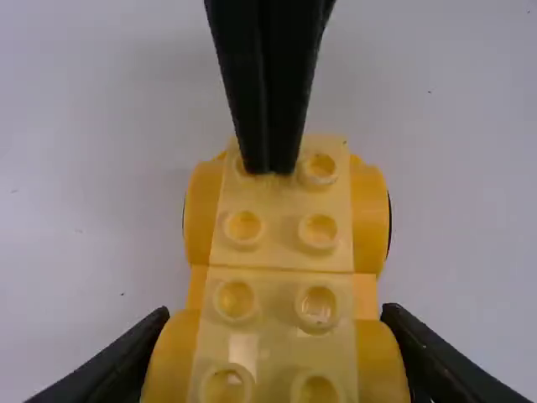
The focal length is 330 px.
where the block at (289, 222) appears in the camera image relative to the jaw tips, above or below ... above
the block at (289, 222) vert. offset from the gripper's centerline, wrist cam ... up: 0.036 meters
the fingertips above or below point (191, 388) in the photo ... above
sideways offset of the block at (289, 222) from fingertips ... right: 0.003 meters
